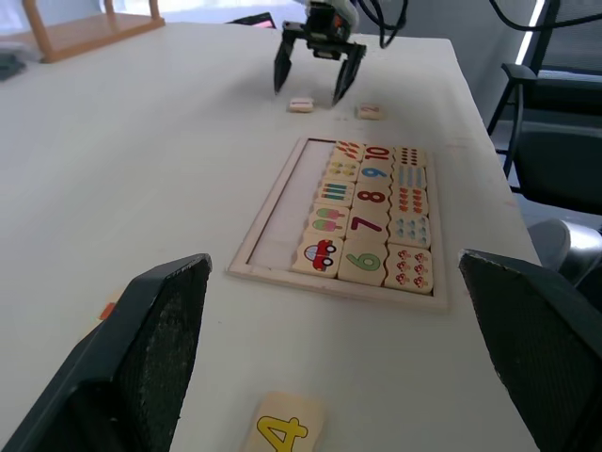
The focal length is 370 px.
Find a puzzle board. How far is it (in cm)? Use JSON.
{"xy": [348, 221], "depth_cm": 26.1}
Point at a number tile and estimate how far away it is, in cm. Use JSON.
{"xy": [408, 264], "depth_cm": 23.0}
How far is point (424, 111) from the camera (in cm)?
43.9
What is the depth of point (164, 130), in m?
0.376
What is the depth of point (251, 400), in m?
0.163
